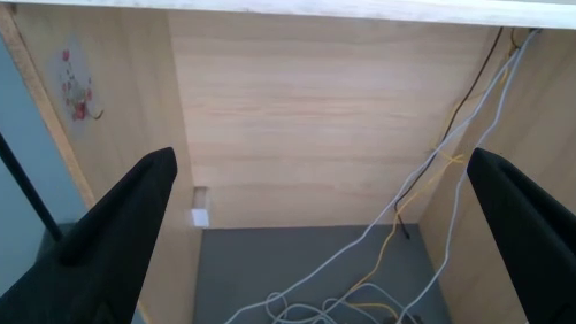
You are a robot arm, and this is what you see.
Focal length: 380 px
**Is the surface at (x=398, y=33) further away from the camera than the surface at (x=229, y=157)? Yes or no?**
no

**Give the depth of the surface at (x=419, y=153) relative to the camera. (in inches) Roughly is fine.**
40

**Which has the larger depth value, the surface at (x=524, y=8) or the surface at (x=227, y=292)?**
surface at (x=227, y=292)

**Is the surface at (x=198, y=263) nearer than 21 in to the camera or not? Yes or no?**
no

